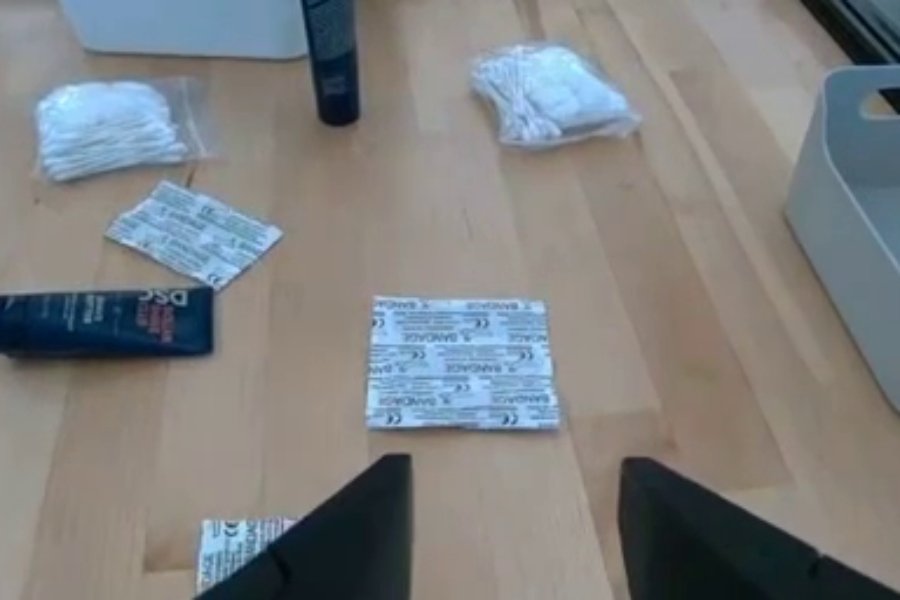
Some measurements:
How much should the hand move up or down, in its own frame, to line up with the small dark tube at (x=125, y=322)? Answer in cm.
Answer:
5.6 centimetres down
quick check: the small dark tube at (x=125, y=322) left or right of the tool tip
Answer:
Left
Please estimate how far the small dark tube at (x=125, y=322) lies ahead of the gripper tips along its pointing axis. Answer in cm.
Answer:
Approximately 25.9 centimetres
